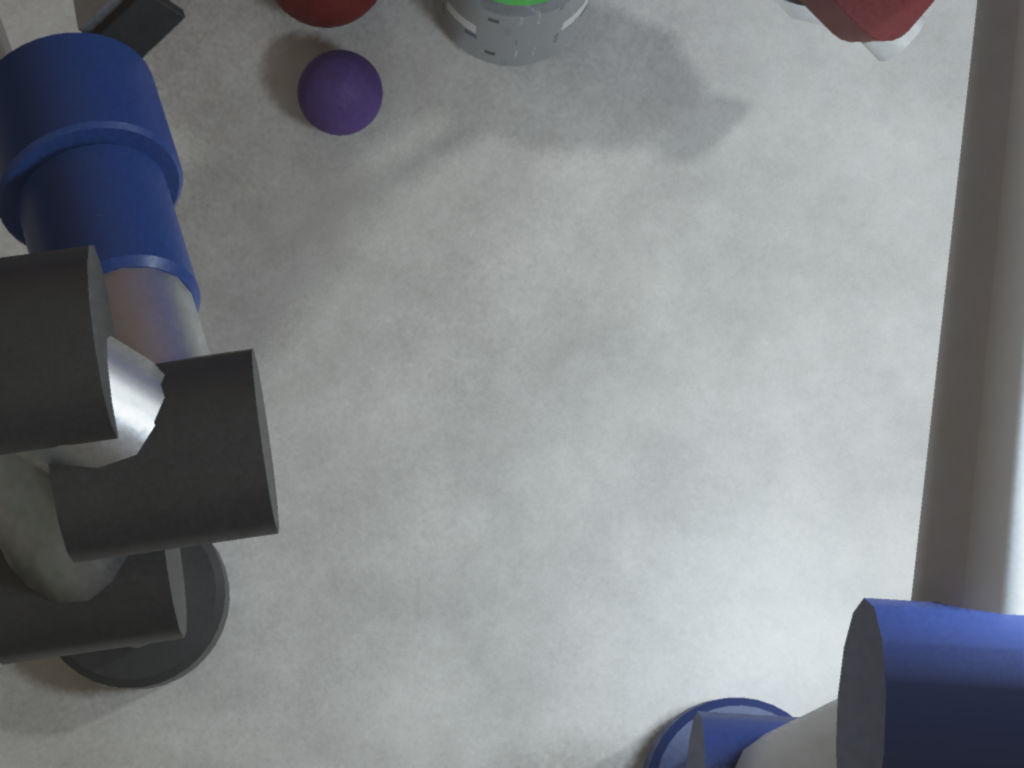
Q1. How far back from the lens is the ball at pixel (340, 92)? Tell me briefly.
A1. Close to 109.3 centimetres.

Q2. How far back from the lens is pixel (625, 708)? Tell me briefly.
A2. Close to 109.4 centimetres.

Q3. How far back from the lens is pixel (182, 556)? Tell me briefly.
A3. Close to 106.1 centimetres.

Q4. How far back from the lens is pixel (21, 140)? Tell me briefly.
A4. Close to 86.4 centimetres.

